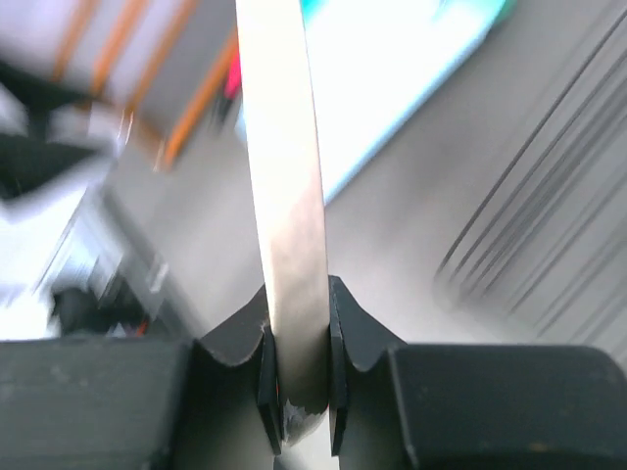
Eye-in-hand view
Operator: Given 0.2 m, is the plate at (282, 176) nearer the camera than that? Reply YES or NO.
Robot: YES
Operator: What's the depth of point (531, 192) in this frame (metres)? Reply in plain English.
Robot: Looks like 0.375 m.
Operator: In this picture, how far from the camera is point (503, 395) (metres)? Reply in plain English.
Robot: The camera is 0.031 m from point (503, 395).
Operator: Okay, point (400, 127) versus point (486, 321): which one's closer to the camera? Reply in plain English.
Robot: It's point (486, 321).
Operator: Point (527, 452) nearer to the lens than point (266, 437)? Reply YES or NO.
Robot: YES
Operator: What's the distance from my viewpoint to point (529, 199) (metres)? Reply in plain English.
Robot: It's about 0.376 m away.
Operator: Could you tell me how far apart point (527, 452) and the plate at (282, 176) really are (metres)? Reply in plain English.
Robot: About 0.061 m, straight-line.
